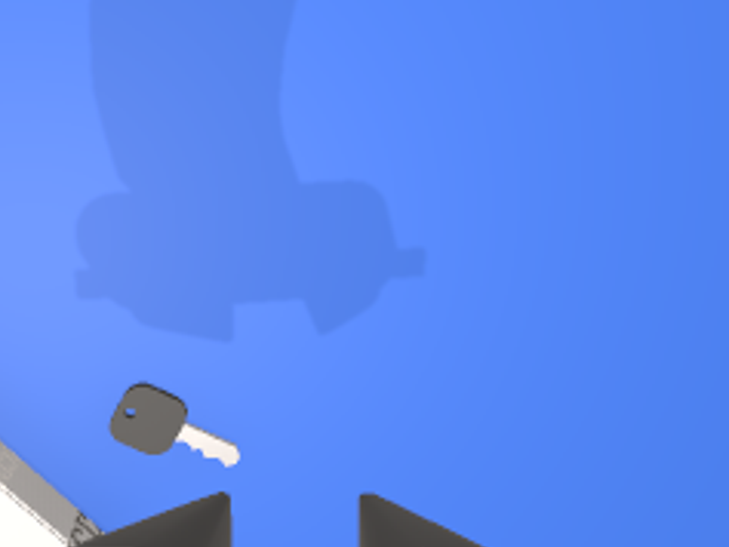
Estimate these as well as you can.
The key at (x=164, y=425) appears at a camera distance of 238 millimetres.
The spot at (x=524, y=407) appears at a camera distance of 270 millimetres.
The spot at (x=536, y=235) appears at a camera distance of 254 millimetres.
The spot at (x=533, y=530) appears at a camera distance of 285 millimetres.
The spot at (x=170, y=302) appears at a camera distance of 232 millimetres.
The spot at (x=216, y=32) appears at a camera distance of 217 millimetres.
